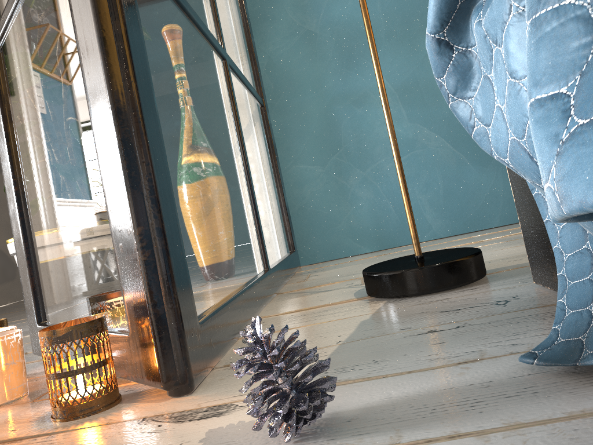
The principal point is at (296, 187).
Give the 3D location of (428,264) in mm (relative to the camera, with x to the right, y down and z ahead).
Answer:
(232, 136, 903)

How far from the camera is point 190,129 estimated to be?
87cm

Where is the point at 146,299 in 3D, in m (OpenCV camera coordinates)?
(-0.18, 0.13, 0.60)

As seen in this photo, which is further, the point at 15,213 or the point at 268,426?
the point at 15,213

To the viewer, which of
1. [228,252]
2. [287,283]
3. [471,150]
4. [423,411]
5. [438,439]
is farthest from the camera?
[471,150]

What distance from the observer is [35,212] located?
0.97m

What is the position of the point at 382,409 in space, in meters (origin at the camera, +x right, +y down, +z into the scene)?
(0.07, 0.19, 0.44)

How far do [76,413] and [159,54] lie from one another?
1.66ft

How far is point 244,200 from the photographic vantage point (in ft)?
3.93

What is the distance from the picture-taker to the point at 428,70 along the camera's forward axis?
1.95 metres

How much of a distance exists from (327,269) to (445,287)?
83cm

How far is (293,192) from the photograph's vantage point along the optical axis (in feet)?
6.51

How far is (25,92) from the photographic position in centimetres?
93

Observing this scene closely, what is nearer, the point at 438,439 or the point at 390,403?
the point at 438,439

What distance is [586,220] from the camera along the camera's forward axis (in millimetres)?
225

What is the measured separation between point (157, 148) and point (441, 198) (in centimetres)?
146

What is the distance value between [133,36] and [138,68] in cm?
4

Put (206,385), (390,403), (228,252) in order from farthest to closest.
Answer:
(228,252) > (206,385) > (390,403)

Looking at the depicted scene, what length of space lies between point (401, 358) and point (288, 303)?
56 centimetres

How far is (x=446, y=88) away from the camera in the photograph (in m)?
0.46

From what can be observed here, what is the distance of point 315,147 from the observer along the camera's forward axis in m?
1.98

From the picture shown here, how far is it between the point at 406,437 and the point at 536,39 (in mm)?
300

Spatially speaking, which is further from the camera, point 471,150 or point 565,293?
point 471,150
